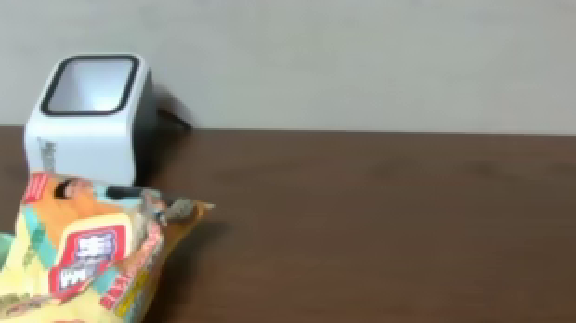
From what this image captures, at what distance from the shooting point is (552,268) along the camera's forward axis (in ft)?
1.30

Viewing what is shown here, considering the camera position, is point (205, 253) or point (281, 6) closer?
point (205, 253)

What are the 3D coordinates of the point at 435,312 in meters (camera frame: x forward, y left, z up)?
(0.363, -0.092, -0.094)

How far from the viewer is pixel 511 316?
14.02 inches

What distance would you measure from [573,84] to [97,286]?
18.90 inches

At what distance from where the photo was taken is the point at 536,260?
407mm

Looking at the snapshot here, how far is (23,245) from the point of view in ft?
1.30

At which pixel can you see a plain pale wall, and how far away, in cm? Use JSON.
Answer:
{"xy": [497, 0], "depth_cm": 56.1}

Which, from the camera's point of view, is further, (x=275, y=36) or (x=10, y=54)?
(x=10, y=54)

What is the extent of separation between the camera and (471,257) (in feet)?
1.36

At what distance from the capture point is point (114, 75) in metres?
0.56

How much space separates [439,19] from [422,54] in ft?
0.12

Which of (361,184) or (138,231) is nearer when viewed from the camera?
(138,231)

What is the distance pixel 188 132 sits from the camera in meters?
0.64

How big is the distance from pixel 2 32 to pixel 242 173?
291 millimetres

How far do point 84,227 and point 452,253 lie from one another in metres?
0.25

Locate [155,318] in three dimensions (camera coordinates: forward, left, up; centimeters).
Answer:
(37.7, 8.2, -9.9)

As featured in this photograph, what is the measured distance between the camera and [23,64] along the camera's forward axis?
649 mm
